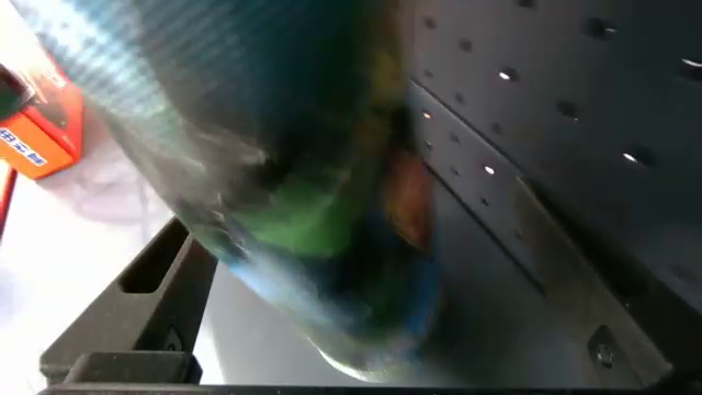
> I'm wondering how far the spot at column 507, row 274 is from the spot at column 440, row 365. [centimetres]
6.0
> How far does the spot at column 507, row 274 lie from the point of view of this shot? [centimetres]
19.1
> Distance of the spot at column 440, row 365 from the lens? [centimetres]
17.1
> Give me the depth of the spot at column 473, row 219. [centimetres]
21.5
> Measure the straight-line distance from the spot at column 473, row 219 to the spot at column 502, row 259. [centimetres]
2.9
